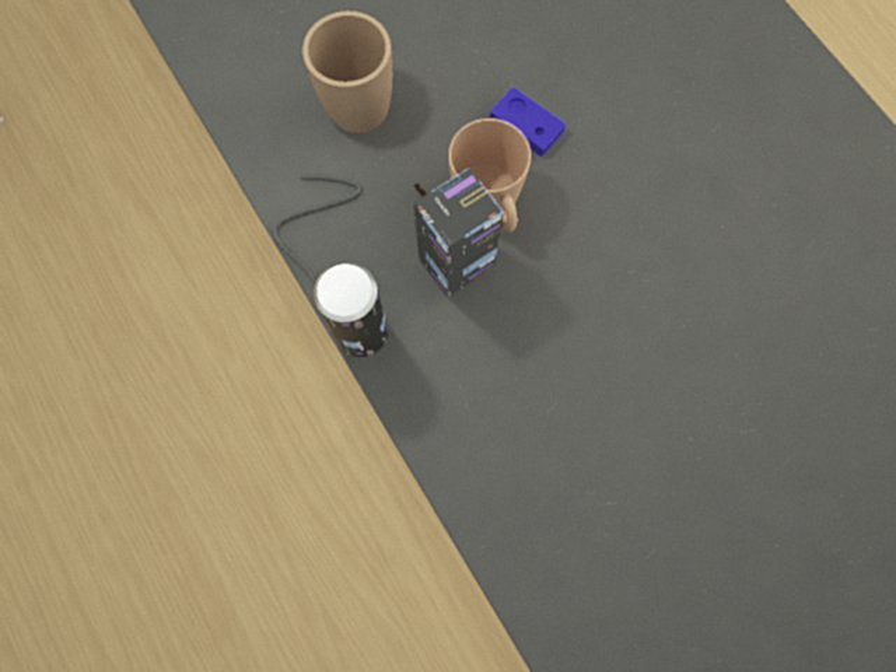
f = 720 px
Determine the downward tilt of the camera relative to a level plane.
75°
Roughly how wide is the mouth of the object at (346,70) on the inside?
7.7 centimeters
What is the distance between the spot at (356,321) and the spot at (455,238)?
11.1 centimeters
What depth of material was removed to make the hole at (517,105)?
0.5 centimeters
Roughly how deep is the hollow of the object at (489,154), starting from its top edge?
7.8 centimeters
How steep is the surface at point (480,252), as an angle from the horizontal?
90°
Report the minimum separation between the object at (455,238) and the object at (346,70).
14.7 centimeters
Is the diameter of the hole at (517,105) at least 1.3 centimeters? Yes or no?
yes
